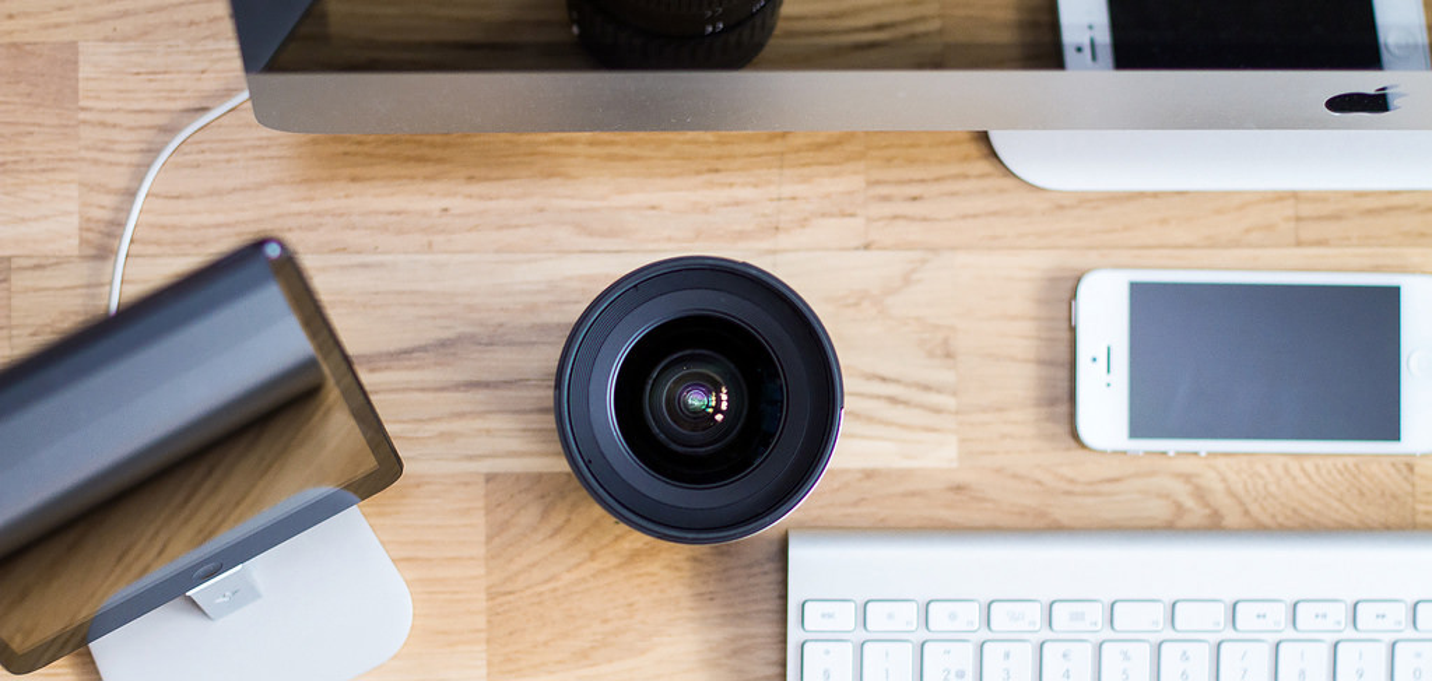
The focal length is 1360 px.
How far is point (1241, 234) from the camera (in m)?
0.445
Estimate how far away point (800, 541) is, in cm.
42.9
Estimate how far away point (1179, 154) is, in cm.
43.8
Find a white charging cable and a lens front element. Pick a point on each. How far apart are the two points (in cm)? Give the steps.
White charging cable: at (150, 182), depth ≈ 43.2 cm
Lens front element: at (695, 400), depth ≈ 42.4 cm
Offset in the image plane ≈ 18.8 cm
Depth offset = 43.2 - 42.4 = 0.8 cm
Straight-line distance = √(offset in the image plane² + depth offset²) = √(18.8² + 0.8²) = 18.8 cm
